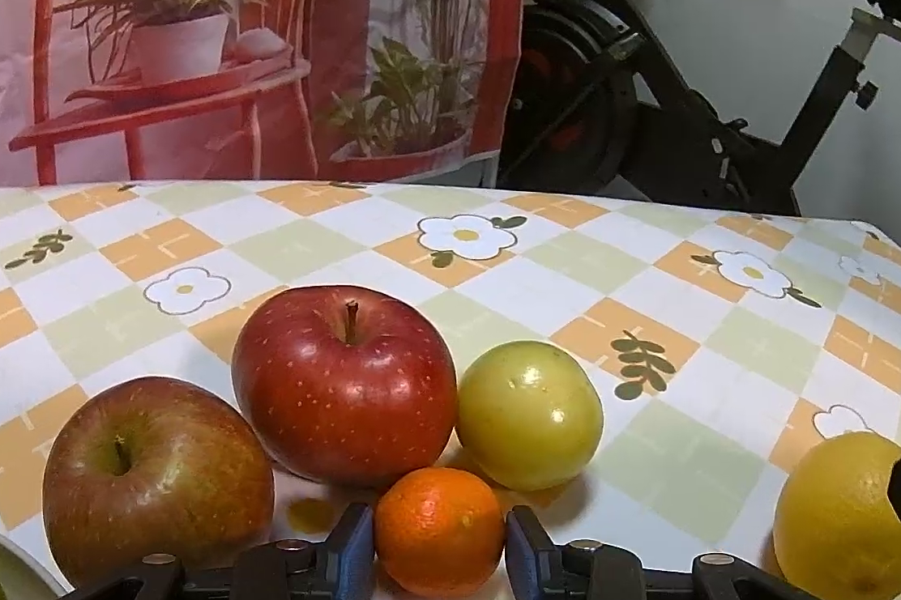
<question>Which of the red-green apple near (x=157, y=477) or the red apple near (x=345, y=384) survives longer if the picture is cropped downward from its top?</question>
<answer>the red-green apple</answer>
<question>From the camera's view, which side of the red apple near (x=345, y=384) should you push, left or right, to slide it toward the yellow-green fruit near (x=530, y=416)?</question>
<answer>left</answer>
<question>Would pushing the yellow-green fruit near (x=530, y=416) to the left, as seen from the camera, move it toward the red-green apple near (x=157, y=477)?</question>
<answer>yes</answer>
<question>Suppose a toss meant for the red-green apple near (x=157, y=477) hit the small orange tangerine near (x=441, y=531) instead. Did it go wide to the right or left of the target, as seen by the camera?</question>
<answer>right</answer>
